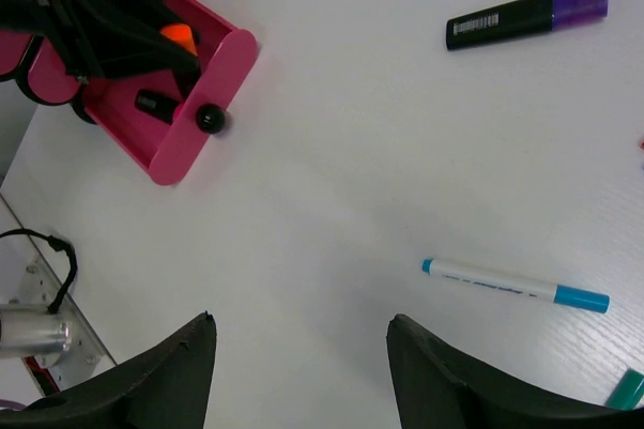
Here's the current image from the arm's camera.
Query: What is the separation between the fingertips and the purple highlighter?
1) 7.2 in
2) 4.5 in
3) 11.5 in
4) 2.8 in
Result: 3)
